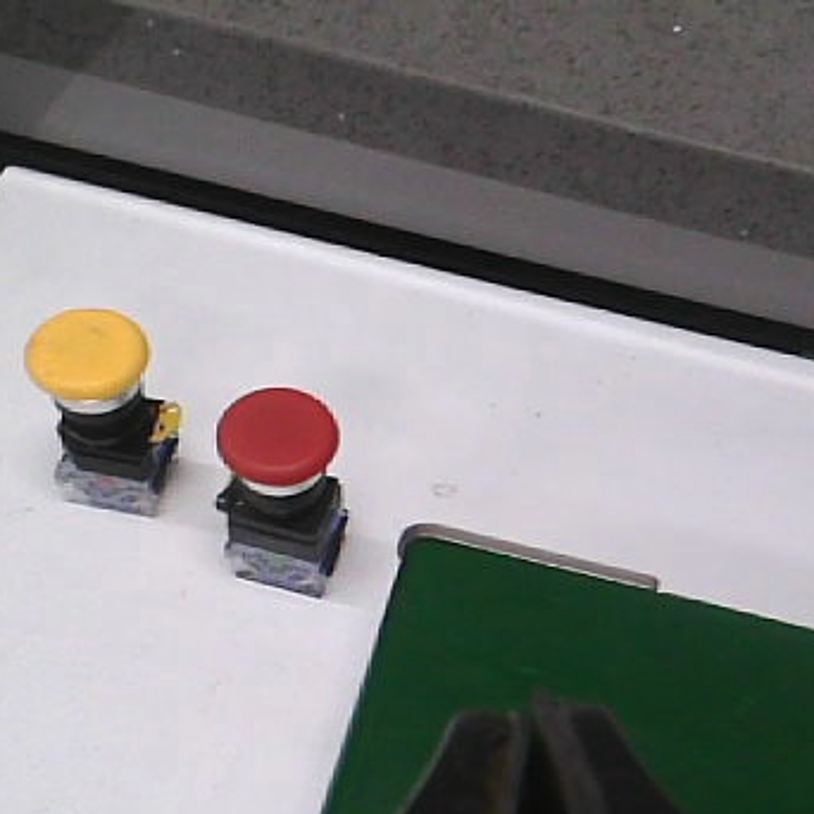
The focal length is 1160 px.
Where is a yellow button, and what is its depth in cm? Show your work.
Position in the image: (89, 355)
Edges: (27, 354), (148, 354)
Apparent span = 148 - 27 = 121 px
Real span: about 3.7 cm
Depth = focal length * real span / apparent span = 1160 * 3.7 / 121 = 35.5 cm
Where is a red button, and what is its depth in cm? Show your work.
Position in the image: (274, 439)
Edges: (217, 437), (339, 437)
Apparent span = 339 - 217 = 122 px
Real span: about 3.7 cm
Depth = focal length * real span / apparent span = 1160 * 3.7 / 122 = 35.2 cm
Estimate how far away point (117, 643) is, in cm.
40.1
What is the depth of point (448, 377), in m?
0.487
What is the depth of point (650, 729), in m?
0.331
